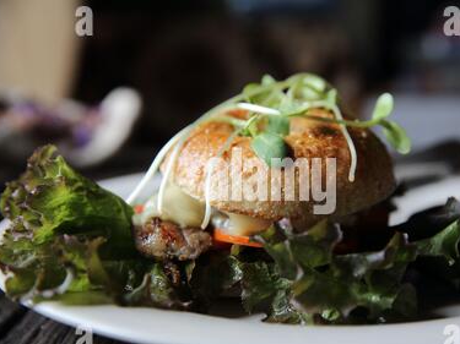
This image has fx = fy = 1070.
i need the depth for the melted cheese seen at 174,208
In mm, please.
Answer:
486
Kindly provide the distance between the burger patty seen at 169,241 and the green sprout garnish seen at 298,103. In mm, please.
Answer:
93
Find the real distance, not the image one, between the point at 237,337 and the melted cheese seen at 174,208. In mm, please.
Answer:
113
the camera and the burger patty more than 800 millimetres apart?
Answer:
Nope.
